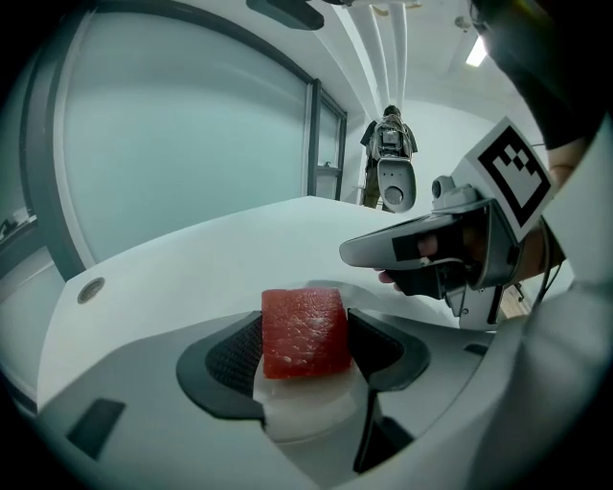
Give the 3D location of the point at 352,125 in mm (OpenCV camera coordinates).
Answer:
(553, -1431, 1393)

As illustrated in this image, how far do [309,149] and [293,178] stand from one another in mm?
294

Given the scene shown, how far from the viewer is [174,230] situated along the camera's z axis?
49.9 cm

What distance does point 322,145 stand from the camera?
1262 mm

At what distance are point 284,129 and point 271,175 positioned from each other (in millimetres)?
347

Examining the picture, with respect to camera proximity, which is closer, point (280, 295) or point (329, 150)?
point (280, 295)

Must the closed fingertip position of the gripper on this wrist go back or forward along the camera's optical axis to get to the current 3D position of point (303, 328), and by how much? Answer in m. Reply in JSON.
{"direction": "back", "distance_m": 0.026}

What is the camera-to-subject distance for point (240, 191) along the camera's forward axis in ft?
2.441

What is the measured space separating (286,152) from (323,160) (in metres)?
0.558

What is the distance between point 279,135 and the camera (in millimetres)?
817

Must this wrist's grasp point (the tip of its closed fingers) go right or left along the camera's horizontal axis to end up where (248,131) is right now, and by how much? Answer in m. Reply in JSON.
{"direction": "left", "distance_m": 0.321}

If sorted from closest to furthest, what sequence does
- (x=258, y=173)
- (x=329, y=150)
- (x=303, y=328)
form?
1. (x=303, y=328)
2. (x=258, y=173)
3. (x=329, y=150)

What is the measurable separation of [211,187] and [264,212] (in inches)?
16.85

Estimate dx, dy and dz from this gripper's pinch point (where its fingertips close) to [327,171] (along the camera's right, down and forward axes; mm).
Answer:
(214, -852, 1345)

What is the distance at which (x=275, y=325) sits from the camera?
0.273ft

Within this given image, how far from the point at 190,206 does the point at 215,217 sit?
14.6cm

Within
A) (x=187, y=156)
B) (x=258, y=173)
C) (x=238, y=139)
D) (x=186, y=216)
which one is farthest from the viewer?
(x=258, y=173)

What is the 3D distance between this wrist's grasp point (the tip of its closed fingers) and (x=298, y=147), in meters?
1.229

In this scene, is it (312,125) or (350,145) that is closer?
(312,125)

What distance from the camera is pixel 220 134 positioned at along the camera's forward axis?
0.522 m

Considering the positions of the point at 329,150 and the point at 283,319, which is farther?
the point at 329,150

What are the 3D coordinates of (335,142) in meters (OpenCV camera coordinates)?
(0.340, -1.208, 1.460)

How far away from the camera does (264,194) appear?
35.50 inches

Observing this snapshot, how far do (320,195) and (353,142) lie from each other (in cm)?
82.2

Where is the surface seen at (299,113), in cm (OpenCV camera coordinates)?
(-5.4, -100.8, 87.5)

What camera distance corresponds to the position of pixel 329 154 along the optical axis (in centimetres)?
142.0

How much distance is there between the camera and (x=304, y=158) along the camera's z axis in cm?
110.5
